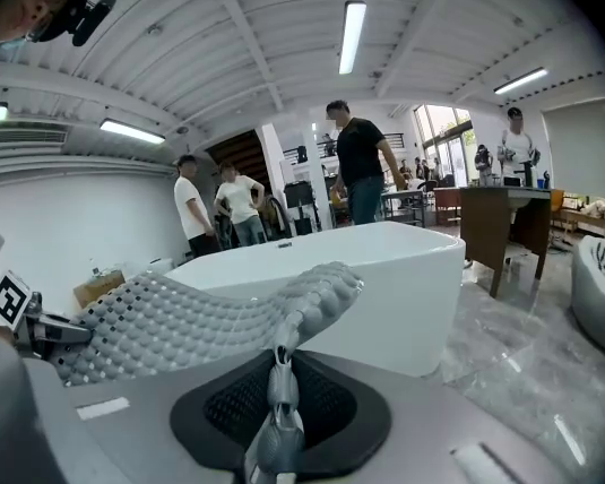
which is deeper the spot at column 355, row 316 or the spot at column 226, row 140 the spot at column 226, row 140
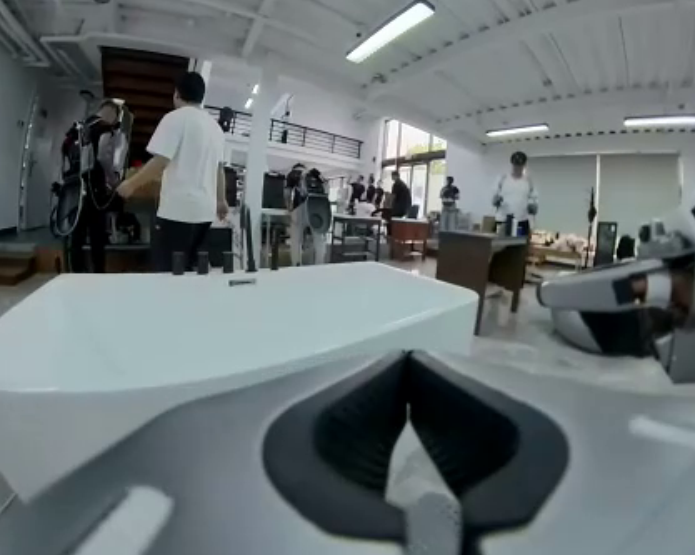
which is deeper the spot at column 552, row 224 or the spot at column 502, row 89 the spot at column 552, row 224
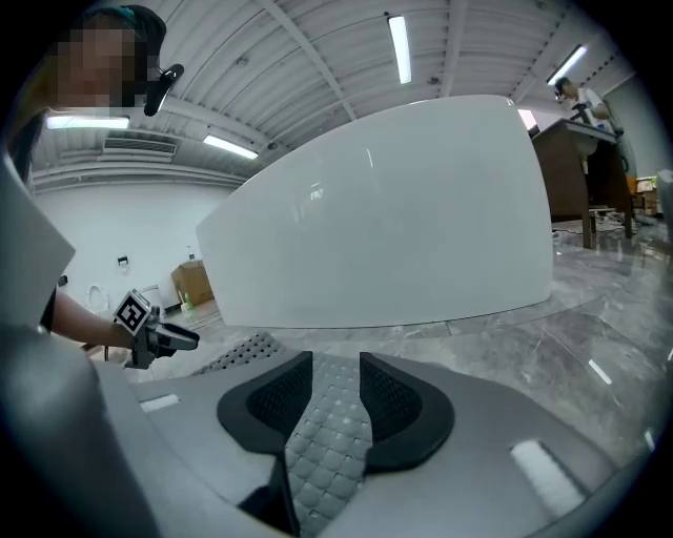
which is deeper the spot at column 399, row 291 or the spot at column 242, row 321 the spot at column 242, row 321
